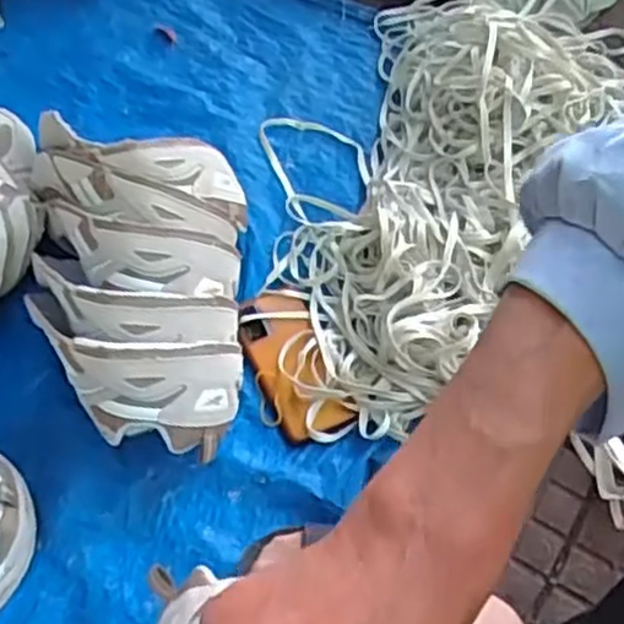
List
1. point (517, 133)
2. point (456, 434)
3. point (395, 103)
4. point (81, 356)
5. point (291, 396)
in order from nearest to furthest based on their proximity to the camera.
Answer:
point (456, 434) → point (81, 356) → point (291, 396) → point (517, 133) → point (395, 103)

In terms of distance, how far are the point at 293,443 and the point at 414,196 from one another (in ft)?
0.936

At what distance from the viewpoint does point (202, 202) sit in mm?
769

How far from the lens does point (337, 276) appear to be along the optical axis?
33.77 inches

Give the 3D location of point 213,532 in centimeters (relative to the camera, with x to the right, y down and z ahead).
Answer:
(-8.6, 19.3, 73.5)

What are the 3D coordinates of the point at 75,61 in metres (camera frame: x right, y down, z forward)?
(-0.296, -0.313, 1.029)

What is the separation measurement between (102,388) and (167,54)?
1.741 ft

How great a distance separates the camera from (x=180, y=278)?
72.0 cm

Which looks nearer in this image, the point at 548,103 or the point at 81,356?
the point at 81,356

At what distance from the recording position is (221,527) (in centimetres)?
73.9

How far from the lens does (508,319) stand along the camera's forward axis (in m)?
0.299

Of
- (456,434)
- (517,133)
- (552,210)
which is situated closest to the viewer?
(456,434)

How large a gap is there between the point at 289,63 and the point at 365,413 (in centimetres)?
49.3

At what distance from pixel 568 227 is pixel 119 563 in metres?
0.545

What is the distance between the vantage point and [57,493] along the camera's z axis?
2.454 ft

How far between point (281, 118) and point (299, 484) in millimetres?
448

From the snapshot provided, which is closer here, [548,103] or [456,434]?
[456,434]

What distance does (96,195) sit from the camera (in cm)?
77.7

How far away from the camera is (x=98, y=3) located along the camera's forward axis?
1.081 meters

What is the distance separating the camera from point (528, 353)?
0.288 metres

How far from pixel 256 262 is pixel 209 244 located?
14.7 centimetres

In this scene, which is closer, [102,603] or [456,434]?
[456,434]

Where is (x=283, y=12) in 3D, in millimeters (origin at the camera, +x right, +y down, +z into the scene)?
(-37, -392, 1064)
